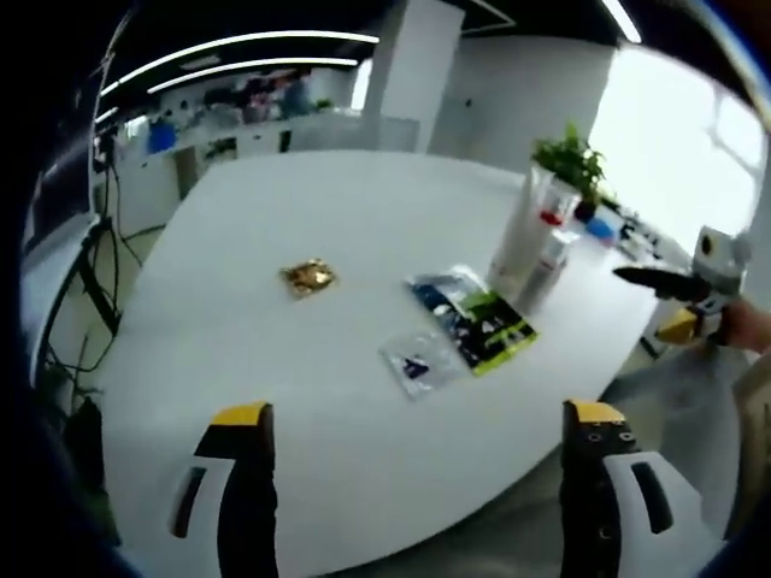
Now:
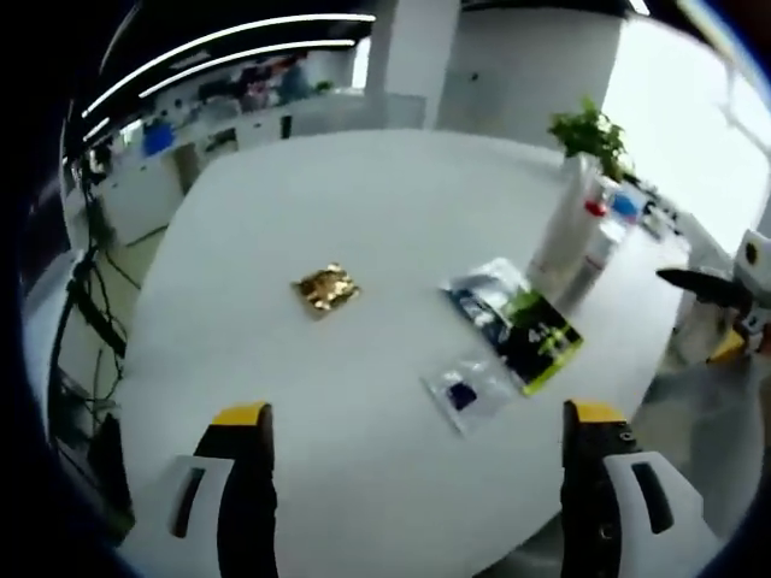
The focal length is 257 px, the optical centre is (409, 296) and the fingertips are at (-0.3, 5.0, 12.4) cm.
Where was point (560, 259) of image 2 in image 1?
[517, 263]
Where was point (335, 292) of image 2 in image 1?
[316, 280]
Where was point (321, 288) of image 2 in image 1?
[304, 276]
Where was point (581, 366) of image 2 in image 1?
[534, 356]
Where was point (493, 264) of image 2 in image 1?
[458, 268]
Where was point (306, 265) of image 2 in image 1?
[293, 258]
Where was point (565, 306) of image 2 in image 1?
[523, 306]
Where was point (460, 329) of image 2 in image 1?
[420, 316]
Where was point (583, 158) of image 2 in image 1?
[534, 171]
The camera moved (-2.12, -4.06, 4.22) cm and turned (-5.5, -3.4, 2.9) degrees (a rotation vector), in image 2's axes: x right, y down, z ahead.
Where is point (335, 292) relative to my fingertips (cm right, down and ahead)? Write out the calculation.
Match in image 1: (316, 280)
Lens distortion: small
Corrected for the turn = (316, 280) rotated by (5.5, 3.4, -2.9) degrees = (331, 260)
Disparity in y = 260 - 292 = -32 px
Pixels from centre = 260 - 296 = -36 px
Depth = (focal length * move down - pixels from centre * move ahead) / disparity = (257 * (-4.06) - (-36) * 4.22) / (-32) = (-1043.42 - (-151.92)) / (-32) = -891.5 / (-32) = 27.9 cm
Right of the camera ~ -8.3 cm
Down from the camera ~ -0.5 cm
From the fingertips = (right, down, depth) - fingertips = (-8.3, -0.5, 27.9) - (-0.3, 5.0, 12.4) = (-8.0, -5.5, 15.5) cm
Would closing now pinch that exact spot? no
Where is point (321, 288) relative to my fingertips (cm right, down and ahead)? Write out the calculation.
Match in image 1: (304, 276)
Lens distortion: small
Corrected for the turn = (304, 276) rotated by (5.5, 3.4, -2.9) degrees = (319, 257)
Disparity in y = 257 - 288 = -31 px
Pixels from centre = 257 - 296 = -39 px
Depth = (focal length * move down - pixels from centre * move ahead) / disparity = (257 * (-4.06) - (-39) * 4.22) / (-31) = (-1043.42 - (-164.58)) / (-31) = -878.84 / (-31) = 28.3 cm
Right of the camera ~ -10.1 cm
Down from the camera ~ -0.9 cm
From the fingertips = (right, down, depth) - fingertips = (-10.1, -0.9, 28.3) - (-0.3, 5.0, 12.4) = (-9.8, -5.9, 15.9) cm
Would closing now pinch that exact spot? no
